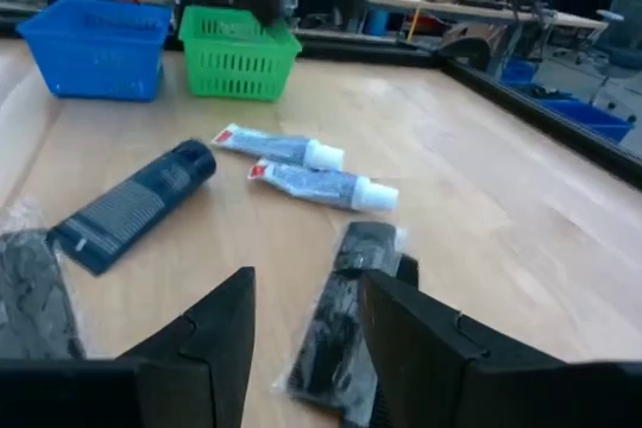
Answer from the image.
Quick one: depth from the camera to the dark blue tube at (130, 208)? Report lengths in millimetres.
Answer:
Close to 212 mm.
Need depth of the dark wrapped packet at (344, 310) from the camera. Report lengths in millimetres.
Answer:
Approximately 187 mm.
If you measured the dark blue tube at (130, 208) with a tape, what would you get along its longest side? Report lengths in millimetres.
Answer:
Probably 102 mm.
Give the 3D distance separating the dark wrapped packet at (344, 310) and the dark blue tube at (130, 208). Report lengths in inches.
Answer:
About 4.9 in.
